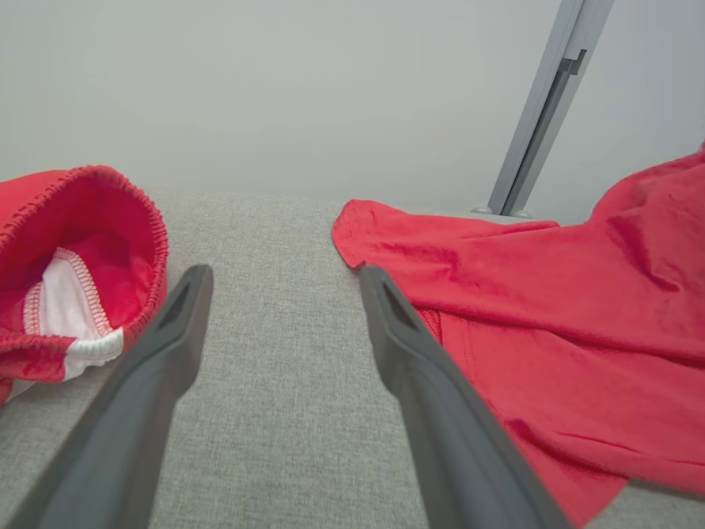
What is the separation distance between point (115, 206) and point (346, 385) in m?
0.155

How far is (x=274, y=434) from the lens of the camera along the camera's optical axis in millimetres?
179

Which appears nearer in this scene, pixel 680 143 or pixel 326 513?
pixel 326 513

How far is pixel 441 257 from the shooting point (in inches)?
11.38

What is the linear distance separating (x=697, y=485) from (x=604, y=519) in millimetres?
46

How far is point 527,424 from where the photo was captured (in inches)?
7.24

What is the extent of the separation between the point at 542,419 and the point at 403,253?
5.53 inches

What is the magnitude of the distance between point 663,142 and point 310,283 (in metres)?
0.696

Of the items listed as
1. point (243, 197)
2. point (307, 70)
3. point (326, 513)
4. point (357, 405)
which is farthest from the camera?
point (307, 70)

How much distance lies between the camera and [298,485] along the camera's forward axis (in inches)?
6.46

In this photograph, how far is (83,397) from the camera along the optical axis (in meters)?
0.175

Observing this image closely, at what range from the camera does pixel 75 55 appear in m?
0.570

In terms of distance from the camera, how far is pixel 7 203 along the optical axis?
23.2 centimetres

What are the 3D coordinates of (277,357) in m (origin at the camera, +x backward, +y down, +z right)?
(-0.213, 0.051, -0.042)

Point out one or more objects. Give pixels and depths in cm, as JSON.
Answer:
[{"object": "shirt", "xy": [624, 309], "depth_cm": 27.6}]

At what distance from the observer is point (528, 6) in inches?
22.20

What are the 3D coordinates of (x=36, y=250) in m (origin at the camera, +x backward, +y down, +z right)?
(-0.178, -0.007, -0.161)
